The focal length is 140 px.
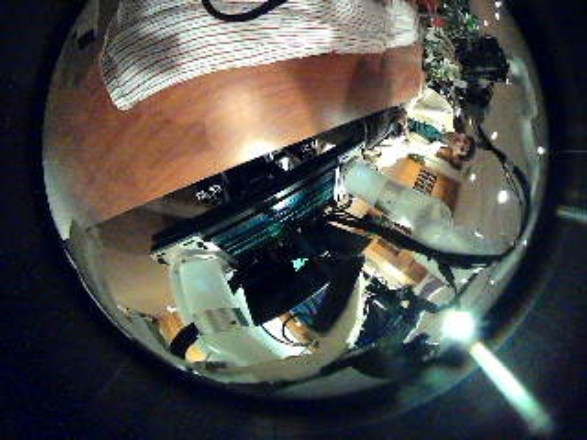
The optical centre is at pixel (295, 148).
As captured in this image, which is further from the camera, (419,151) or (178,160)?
(419,151)

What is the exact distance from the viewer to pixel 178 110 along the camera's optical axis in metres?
0.088

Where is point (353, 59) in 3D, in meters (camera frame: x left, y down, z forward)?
(-0.087, -0.134, 0.177)

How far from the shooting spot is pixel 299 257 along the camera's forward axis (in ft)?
1.095

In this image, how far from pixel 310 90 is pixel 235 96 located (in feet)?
0.284

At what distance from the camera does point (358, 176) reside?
1.135 ft

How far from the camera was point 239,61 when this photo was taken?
0.099 metres

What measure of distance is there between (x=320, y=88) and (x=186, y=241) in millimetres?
322

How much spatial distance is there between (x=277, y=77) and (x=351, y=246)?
41.5 centimetres

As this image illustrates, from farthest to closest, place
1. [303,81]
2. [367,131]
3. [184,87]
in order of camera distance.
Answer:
[367,131] → [303,81] → [184,87]

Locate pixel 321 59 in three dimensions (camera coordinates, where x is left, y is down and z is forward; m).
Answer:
(-0.032, -0.107, 0.148)

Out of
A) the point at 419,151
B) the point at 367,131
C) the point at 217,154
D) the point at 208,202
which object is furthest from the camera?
the point at 419,151

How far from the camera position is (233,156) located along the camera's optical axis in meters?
0.132

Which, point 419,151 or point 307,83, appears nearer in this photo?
point 307,83

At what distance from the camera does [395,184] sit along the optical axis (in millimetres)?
286

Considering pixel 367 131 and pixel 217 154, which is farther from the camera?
pixel 367 131

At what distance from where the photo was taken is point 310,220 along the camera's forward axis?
0.387 meters

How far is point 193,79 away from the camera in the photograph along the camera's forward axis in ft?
0.283

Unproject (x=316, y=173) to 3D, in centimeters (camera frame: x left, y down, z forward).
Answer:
(-4.8, 5.7, 31.3)

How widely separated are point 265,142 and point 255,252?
0.320 meters

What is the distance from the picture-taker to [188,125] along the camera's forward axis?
9.6 cm

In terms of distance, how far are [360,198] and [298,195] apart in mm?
178

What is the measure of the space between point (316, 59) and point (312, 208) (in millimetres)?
349
